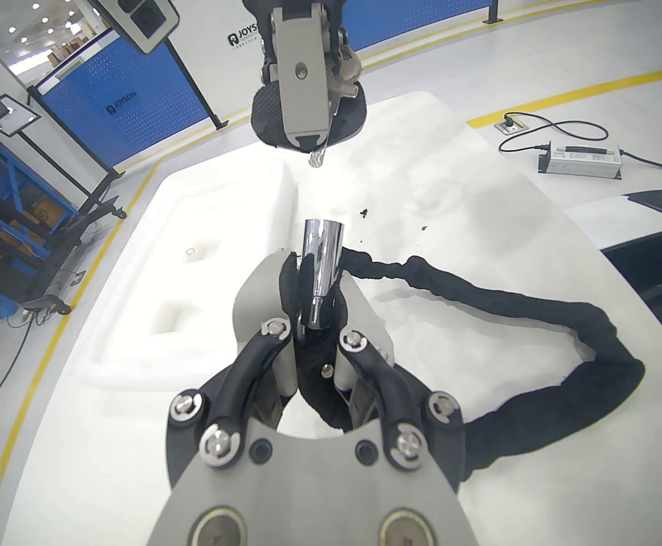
[INFO] camera proximity point [570, 76] vs point [462, 209]: Point [462, 209].
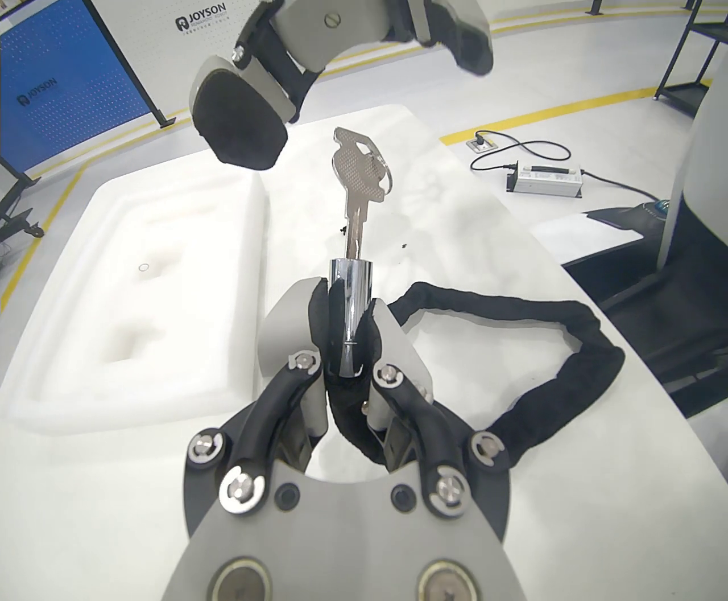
[INFO] camera proximity point [510, 101] vs point [220, 474]: Point [220, 474].
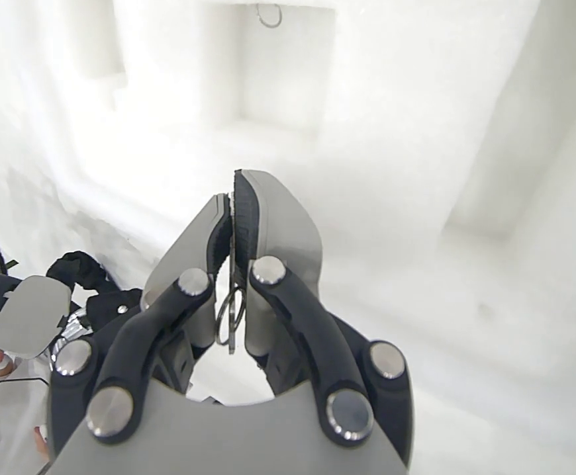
[INFO] camera proximity point [149, 364] vs point [524, 182]: Point [149, 364].
